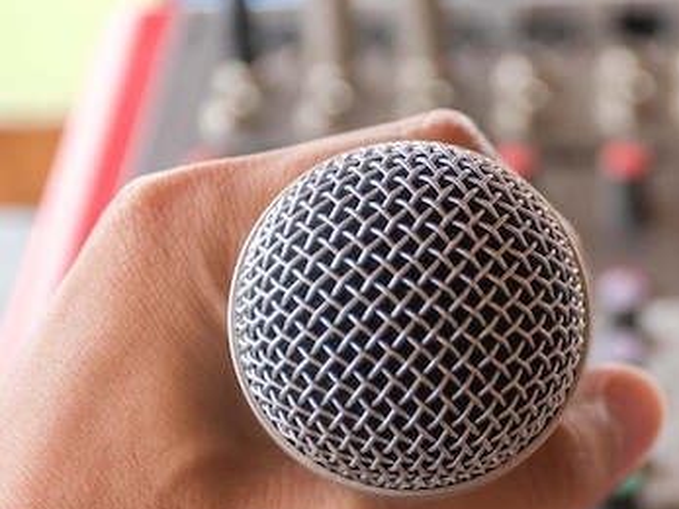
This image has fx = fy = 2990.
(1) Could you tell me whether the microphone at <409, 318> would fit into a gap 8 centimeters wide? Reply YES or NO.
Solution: YES
